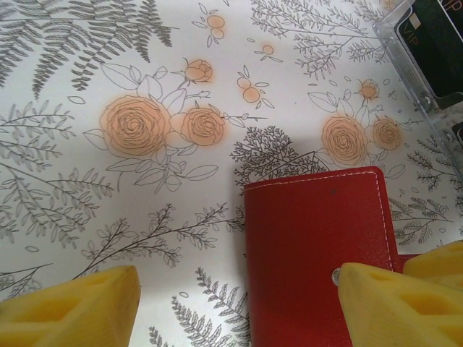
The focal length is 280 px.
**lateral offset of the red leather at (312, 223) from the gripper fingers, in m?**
right by 0.037 m

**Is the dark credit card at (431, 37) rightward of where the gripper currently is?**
yes

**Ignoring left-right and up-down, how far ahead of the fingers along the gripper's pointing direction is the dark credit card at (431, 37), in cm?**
about 17.4 cm

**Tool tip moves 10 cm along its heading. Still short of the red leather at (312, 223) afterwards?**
no

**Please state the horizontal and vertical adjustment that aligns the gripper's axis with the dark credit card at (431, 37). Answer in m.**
right by 0.152 m and up by 0.072 m

